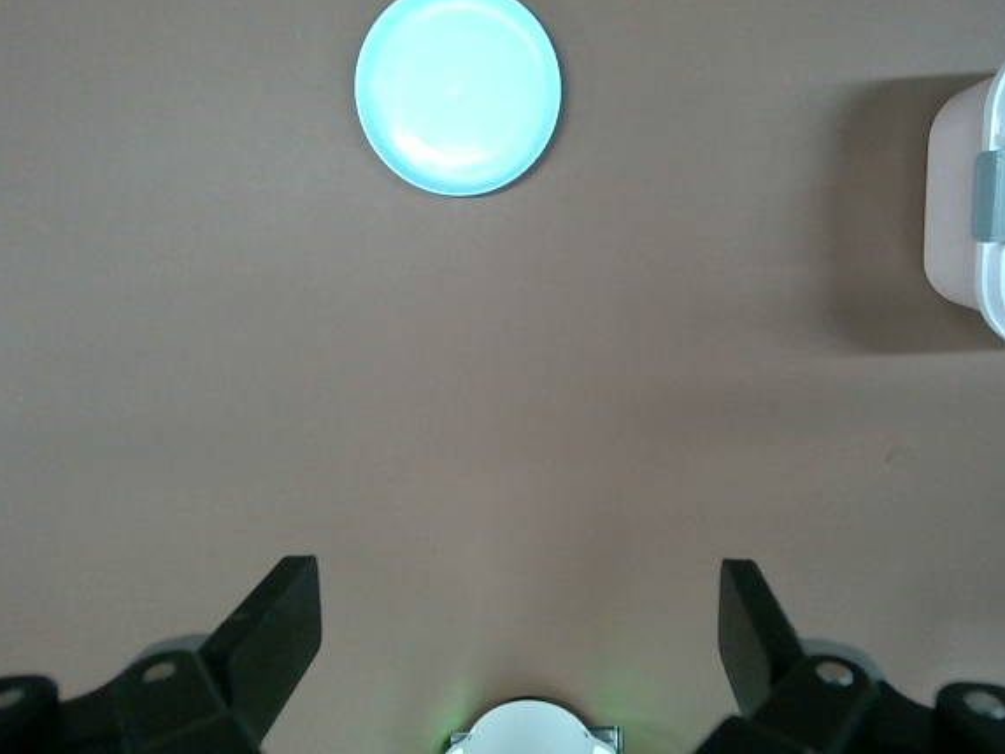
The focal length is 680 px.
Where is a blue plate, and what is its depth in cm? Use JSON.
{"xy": [456, 79], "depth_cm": 61.6}
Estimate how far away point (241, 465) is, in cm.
69.2
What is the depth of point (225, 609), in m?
0.721
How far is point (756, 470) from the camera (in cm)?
68.8
